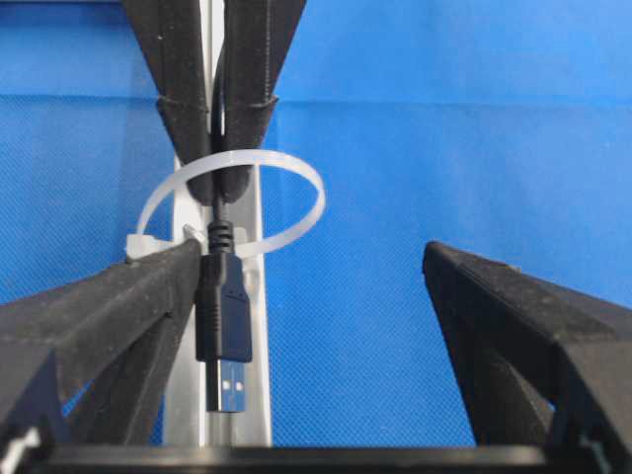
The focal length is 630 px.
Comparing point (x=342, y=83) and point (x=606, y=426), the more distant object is point (x=342, y=83).
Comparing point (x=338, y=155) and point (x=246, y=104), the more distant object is point (x=338, y=155).
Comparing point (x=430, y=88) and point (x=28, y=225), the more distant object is point (x=430, y=88).
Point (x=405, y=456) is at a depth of 6.3 cm.
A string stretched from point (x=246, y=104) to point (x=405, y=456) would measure 9.6 cm.
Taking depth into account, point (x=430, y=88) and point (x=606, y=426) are 23.2 cm apart.
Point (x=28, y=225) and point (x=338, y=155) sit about 12.0 cm from each other.
